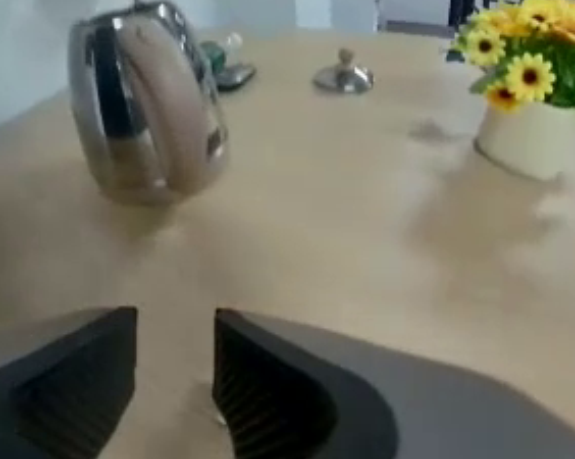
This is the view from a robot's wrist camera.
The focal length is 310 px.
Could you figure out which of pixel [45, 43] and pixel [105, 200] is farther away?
pixel [45, 43]
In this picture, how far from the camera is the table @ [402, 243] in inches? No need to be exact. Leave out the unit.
10
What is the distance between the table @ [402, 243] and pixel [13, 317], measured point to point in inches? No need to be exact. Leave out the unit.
12
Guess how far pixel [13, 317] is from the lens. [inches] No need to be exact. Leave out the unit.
7
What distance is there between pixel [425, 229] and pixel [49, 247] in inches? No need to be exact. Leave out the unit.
13
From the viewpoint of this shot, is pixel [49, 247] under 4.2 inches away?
no
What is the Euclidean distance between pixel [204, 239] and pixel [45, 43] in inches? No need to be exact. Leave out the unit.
23
